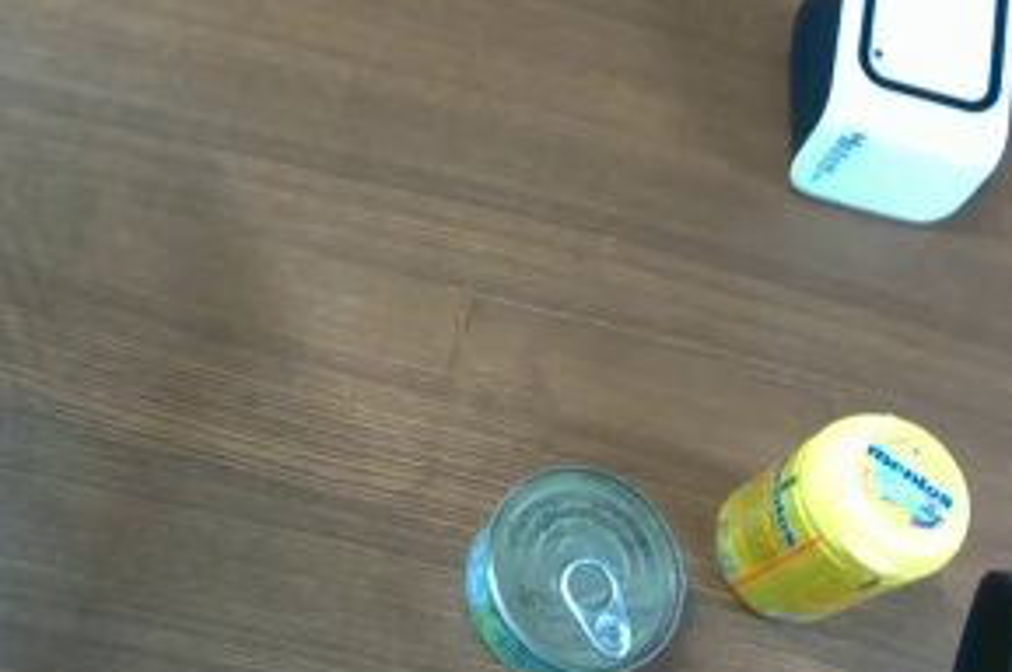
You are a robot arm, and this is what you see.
the can at <576, 582> width estimate: 0.078 m
the yellow canister at <849, 519> width estimate: 0.055 m
the yellow canister at <849, 519> maximum length: 0.096 m
the can at <576, 582> depth value: 0.406 m
